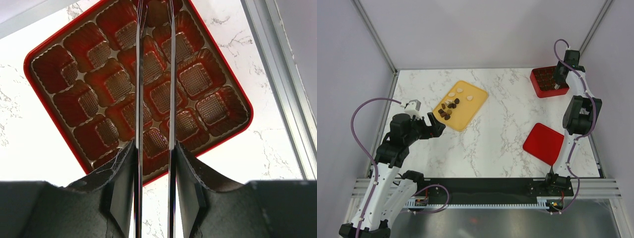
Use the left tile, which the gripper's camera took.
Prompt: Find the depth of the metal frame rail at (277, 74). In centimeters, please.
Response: About 24.5 centimeters from the camera.

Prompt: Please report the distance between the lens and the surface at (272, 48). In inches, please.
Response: Somewhere near 10.5 inches.

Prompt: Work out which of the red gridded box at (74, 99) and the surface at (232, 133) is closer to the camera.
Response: The surface at (232, 133), by the look of it.

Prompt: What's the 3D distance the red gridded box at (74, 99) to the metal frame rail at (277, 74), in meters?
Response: 0.259 meters

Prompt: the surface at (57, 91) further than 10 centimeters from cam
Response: yes

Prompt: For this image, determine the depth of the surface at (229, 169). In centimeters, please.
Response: Estimated at 25.1 centimeters.

